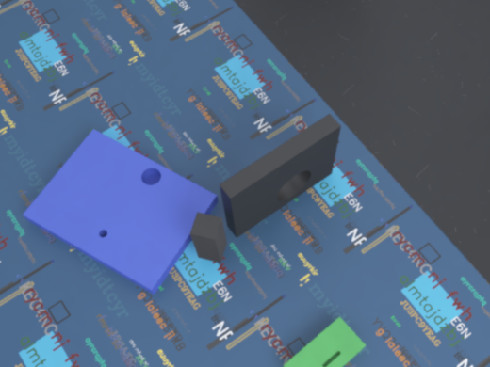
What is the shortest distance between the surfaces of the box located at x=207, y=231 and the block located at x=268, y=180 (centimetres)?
1.3 centimeters.

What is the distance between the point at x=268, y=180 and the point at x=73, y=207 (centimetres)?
24.4 centimeters.

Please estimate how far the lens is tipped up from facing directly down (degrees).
28 degrees.

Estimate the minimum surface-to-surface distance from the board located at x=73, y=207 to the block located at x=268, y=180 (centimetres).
2.6 centimeters.

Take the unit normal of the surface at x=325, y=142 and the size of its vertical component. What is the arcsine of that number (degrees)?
1 degree.

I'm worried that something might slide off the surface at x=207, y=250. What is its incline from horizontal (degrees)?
90 degrees.

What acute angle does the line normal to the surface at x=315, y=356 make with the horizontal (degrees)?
90 degrees.

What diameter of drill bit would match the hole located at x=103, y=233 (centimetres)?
1.0 centimeters.

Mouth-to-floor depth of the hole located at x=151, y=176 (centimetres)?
1.7 centimeters.

